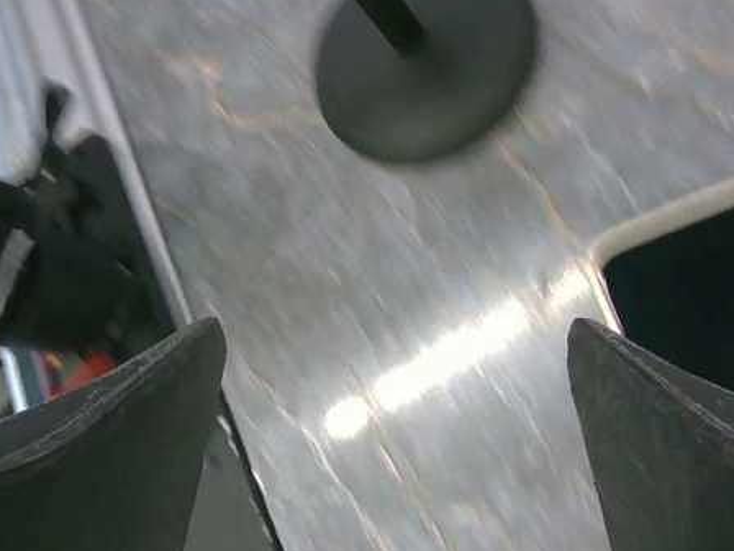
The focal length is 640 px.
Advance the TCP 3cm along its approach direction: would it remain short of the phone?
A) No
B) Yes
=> B
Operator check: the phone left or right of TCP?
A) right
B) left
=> A
